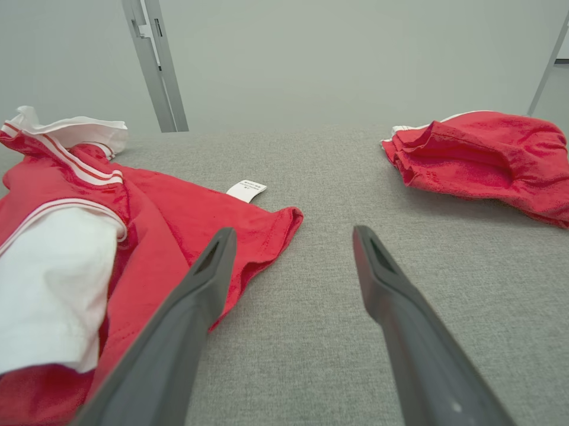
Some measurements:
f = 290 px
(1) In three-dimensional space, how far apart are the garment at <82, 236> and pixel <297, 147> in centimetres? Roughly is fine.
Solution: around 26 cm
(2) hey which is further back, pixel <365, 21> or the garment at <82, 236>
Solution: pixel <365, 21>
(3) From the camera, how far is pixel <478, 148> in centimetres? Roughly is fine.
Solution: around 24 cm
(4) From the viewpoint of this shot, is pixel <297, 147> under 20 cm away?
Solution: no
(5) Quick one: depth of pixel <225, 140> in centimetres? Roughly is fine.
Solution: around 40 cm
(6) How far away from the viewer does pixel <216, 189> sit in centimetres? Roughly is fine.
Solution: around 29 cm
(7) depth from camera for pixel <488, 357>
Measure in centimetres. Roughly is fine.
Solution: around 17 cm
